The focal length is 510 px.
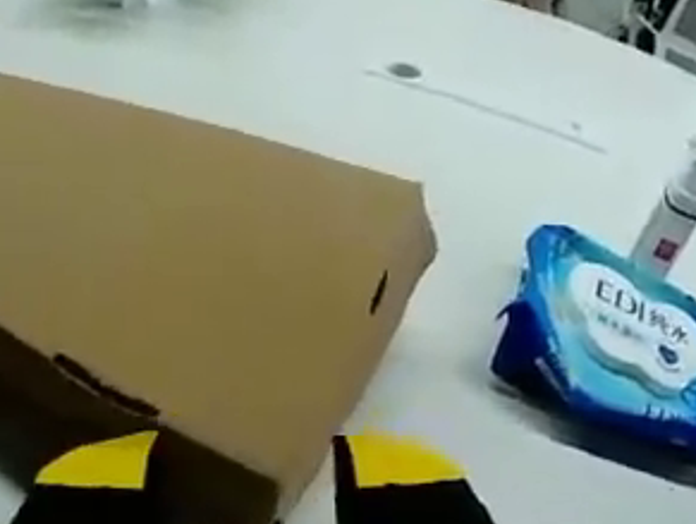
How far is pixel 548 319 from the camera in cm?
25.1

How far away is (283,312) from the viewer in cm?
16.5

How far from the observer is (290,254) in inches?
7.28

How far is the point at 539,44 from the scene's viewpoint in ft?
2.440

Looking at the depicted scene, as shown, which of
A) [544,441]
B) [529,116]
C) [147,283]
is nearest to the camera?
[147,283]

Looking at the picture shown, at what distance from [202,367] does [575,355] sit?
0.193 meters

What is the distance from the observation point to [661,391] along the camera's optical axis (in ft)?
0.760

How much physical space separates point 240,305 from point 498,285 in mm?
210

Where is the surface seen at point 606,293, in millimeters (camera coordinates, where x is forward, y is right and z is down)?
(277, 158, 21)

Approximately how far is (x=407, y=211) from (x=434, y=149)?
24.2 cm

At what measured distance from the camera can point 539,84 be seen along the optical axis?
602 mm

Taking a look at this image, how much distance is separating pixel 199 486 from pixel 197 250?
0.085 meters

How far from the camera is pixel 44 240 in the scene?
0.171 meters

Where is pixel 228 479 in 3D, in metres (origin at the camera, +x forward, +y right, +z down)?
(0.133, -0.032, 0.063)

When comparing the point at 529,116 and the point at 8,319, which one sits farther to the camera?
the point at 529,116

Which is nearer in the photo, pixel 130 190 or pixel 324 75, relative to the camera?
pixel 130 190

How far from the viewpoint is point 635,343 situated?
0.824 feet

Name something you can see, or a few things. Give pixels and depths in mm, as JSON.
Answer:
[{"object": "closed cardboard shoe box", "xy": [137, 278], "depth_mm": 165}]
